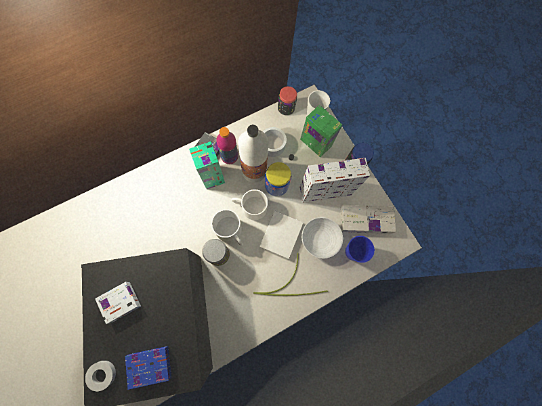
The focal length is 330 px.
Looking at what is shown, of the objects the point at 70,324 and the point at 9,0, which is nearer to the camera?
the point at 9,0

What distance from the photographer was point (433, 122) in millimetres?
2159

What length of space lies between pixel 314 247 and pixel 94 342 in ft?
2.232

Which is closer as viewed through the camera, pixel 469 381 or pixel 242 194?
pixel 242 194

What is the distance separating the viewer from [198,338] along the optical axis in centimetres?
85.8

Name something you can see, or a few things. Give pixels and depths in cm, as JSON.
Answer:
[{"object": "box", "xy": [281, 235], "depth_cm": 109.6}, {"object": "bottle", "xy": [227, 146], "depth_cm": 104.1}, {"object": "bowl", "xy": [322, 237], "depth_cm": 111.6}, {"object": "mug", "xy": [227, 226], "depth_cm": 111.4}]

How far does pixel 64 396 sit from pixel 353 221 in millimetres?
1029

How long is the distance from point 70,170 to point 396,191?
67.96 inches

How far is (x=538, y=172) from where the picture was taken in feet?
6.876

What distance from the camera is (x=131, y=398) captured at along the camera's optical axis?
2.592ft

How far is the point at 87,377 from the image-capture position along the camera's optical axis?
0.782m

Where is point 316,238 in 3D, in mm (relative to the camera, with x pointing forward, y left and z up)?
(1115, -155, -120)

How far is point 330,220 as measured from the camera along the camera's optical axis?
1.095 meters

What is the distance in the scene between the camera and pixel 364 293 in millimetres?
1569

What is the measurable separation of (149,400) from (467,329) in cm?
88.4

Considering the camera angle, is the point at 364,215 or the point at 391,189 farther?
the point at 391,189

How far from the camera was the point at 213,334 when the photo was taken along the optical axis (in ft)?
3.375

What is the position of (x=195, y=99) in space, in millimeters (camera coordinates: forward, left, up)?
(1303, 299, 411)
